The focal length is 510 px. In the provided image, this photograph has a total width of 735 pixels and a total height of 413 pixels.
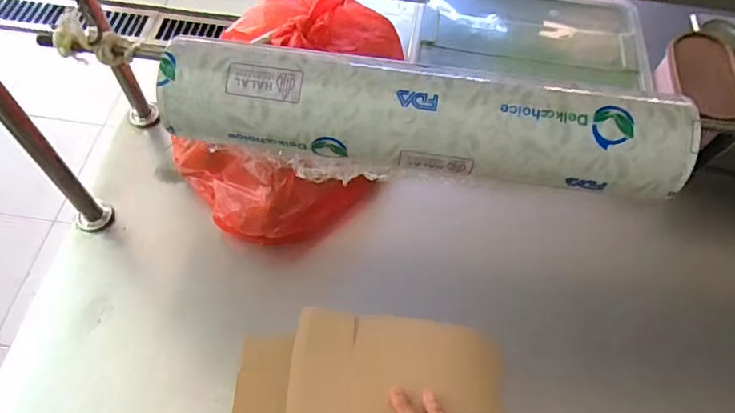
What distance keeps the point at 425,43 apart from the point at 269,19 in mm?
272

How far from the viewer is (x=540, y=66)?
2.827 feet

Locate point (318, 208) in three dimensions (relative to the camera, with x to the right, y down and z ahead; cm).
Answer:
(-6.9, 0.3, 71.7)

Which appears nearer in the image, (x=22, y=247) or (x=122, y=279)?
(x=122, y=279)

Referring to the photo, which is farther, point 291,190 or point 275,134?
point 291,190

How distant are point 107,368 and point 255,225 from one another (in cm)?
24.6

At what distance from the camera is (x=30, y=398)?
1.973 feet

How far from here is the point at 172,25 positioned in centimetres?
203.6

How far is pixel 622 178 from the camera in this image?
0.40m

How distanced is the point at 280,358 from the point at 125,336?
20.2cm

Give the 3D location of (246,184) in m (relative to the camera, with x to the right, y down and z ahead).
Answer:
(-0.159, -0.029, 0.674)

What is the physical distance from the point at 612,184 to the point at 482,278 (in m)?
0.51

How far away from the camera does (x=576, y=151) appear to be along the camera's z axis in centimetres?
38.8

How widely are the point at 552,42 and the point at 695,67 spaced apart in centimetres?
22.3

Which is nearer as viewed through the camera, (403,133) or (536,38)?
(403,133)

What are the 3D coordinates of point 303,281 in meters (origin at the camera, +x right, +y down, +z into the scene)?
(-0.092, 0.108, 0.739)

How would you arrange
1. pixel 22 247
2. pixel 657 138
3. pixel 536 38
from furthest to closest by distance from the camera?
pixel 22 247 > pixel 536 38 > pixel 657 138

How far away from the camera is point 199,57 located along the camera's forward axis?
0.40m

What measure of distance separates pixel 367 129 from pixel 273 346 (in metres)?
0.35

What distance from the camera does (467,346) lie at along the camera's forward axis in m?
0.59

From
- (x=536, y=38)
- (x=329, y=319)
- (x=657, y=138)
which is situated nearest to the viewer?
(x=657, y=138)

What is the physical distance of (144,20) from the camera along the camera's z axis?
201.3cm

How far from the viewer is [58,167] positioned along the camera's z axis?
0.62m
